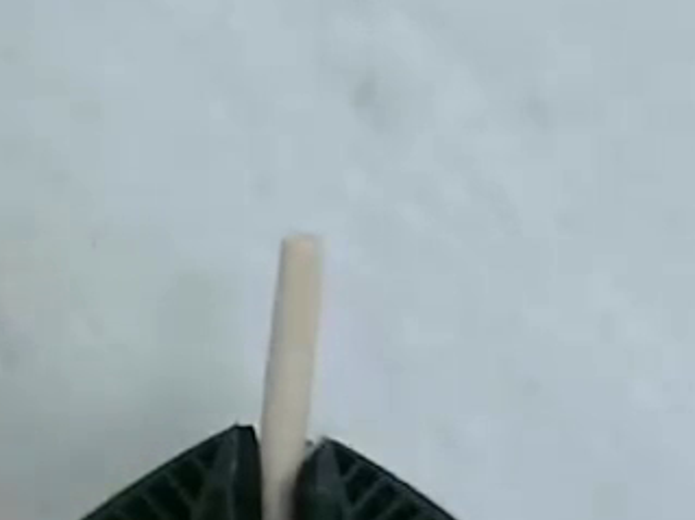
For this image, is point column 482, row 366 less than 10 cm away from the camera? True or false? False
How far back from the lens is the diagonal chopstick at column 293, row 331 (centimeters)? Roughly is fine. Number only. 15
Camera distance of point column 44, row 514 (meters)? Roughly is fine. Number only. 0.17
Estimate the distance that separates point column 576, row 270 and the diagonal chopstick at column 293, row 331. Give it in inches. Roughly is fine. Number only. 2
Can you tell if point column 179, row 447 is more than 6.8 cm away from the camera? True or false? True
